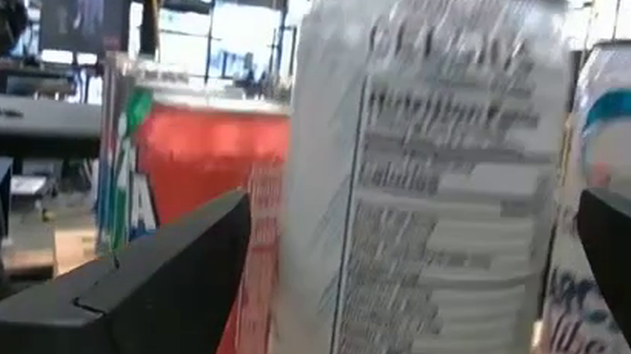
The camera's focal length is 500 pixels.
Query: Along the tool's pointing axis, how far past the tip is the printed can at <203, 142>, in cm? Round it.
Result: 6 centimetres
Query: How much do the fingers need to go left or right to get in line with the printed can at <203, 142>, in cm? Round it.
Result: Left 7 centimetres
